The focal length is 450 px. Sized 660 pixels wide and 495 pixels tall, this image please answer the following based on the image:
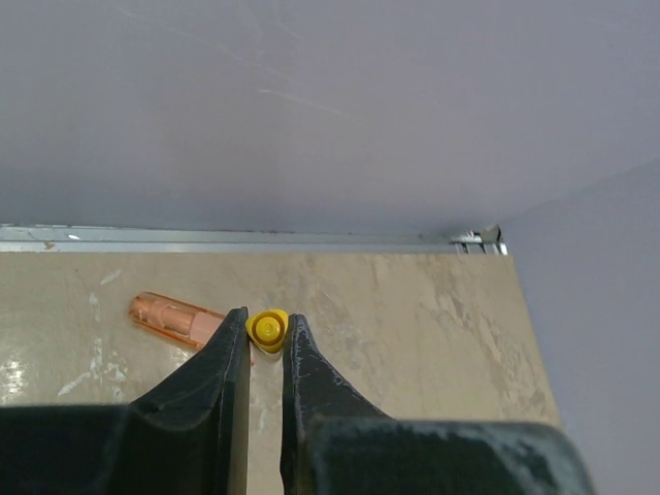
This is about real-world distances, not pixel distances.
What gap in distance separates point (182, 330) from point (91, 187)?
0.102 meters

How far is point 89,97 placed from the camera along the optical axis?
0.614 feet

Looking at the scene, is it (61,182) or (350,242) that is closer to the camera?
(61,182)

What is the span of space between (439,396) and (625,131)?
25.0cm

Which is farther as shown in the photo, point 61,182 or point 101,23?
point 61,182

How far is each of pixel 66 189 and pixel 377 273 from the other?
0.244 m

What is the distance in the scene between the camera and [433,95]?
0.821 feet

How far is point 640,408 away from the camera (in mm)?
412

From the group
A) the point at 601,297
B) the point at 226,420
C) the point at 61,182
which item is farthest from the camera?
the point at 601,297

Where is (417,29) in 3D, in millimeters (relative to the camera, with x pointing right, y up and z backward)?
(38, 96, -200)

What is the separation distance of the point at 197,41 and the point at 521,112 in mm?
209

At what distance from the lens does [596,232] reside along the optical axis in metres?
0.445

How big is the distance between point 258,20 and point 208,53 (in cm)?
2.6

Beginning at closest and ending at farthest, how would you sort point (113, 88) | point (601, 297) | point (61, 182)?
point (113, 88) < point (61, 182) < point (601, 297)

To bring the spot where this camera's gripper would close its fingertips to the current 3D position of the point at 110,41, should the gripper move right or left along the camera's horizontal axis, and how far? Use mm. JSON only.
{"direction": "left", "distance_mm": 64}

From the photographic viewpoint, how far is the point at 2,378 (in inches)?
8.31

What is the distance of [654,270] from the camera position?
407mm

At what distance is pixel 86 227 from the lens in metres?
0.287

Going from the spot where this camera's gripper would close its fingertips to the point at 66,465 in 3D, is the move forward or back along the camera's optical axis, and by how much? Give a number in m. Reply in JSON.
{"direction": "back", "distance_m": 0.116}

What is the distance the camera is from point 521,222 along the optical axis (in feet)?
1.662

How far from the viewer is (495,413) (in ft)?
1.349

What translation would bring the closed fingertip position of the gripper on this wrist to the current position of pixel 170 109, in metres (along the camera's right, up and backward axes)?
(-0.057, 0.092, -0.063)

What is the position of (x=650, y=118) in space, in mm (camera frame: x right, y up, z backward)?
(228, 92, -336)

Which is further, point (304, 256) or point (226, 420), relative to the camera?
point (304, 256)

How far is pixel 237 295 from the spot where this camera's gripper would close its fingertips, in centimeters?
16.2

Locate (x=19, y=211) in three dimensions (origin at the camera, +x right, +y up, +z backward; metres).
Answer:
(-0.195, 0.022, -0.261)

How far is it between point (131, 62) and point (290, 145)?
108mm
